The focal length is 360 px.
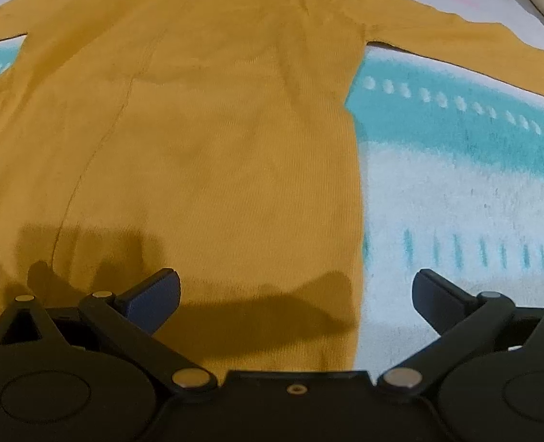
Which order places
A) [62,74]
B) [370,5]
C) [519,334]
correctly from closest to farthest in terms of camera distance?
[519,334] → [62,74] → [370,5]

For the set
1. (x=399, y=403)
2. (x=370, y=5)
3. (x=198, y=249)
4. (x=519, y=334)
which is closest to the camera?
(x=399, y=403)

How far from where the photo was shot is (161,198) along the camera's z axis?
20.4 centimetres

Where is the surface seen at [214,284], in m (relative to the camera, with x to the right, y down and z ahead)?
(-0.029, 0.033, 0.181)

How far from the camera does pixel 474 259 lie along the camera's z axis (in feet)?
0.65

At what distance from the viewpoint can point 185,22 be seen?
0.956 ft

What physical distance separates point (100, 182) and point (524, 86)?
15.19 inches

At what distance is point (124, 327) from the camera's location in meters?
0.08

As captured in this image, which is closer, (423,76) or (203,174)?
(203,174)

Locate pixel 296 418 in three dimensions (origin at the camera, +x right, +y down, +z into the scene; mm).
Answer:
(3, 31, 51)

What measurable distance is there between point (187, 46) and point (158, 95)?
0.06m

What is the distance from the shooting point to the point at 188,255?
0.19 m

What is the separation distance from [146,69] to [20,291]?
19.2 cm

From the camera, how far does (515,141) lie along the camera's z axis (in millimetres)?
246

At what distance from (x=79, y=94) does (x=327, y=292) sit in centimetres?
23.8

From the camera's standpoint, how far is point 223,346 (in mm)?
167

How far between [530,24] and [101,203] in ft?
1.90

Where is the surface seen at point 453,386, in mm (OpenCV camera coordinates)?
(31, 29, 52)

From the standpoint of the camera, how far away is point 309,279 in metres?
0.18

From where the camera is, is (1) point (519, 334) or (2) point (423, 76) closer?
(1) point (519, 334)

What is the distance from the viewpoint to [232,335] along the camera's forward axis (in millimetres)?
169

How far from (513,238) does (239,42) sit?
26.3 centimetres

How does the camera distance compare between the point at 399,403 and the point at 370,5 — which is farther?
the point at 370,5
